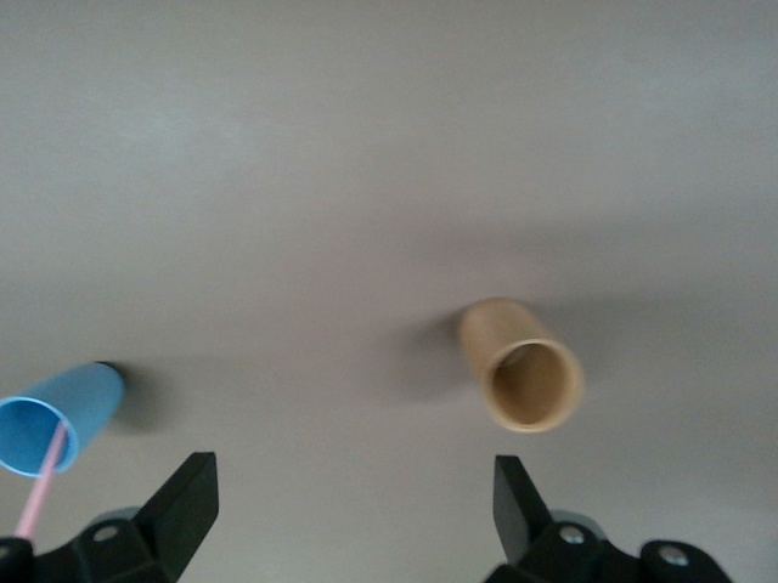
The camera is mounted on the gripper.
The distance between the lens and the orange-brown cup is 47.8 centimeters.
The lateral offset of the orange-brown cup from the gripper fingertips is 14.7 centimeters right.
